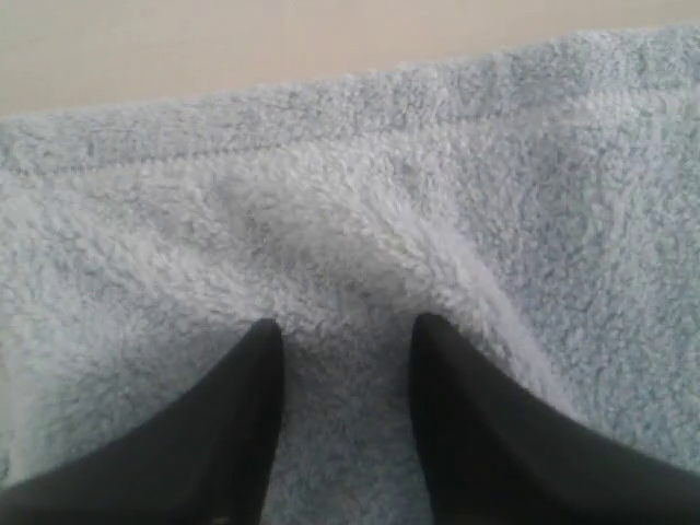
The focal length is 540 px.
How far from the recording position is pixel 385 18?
147 millimetres

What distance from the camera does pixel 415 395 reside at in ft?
0.383

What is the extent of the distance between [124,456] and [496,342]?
0.078 metres

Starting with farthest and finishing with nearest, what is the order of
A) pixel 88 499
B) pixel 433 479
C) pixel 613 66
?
pixel 613 66 > pixel 433 479 > pixel 88 499

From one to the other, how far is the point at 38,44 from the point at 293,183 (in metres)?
0.091

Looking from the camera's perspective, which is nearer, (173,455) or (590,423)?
(173,455)

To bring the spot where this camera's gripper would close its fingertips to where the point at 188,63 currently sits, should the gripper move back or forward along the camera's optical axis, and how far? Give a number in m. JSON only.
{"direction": "forward", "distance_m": 0.027}

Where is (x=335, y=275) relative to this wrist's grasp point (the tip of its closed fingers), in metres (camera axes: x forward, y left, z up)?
(0.002, 0.005, 0.024)

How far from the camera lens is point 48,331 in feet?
0.401

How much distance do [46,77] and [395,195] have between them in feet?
0.338

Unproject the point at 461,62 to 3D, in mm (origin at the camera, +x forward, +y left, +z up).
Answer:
(137, -29, 44)

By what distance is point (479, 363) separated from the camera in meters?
0.093

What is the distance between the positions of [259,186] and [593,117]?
0.262ft

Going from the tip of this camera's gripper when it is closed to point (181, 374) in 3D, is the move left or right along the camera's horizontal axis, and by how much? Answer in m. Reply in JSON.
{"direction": "left", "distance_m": 0.039}

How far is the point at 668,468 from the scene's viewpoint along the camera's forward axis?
6.1cm

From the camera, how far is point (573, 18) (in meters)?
0.142

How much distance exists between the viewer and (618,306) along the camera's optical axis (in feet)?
0.388

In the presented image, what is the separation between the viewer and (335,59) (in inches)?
5.66

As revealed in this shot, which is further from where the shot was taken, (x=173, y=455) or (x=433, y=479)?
(x=433, y=479)

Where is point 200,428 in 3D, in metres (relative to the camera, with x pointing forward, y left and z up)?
(0.072, 0.020, -0.025)

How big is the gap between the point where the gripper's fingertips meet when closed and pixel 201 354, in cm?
3.5

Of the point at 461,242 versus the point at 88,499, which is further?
the point at 461,242

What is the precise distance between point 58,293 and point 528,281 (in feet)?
0.351

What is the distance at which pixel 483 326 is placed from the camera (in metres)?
0.117

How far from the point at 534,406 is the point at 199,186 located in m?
0.089

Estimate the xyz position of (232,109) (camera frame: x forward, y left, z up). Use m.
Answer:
(0.137, 0.029, 0.033)

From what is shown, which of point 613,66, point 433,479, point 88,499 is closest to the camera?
point 88,499
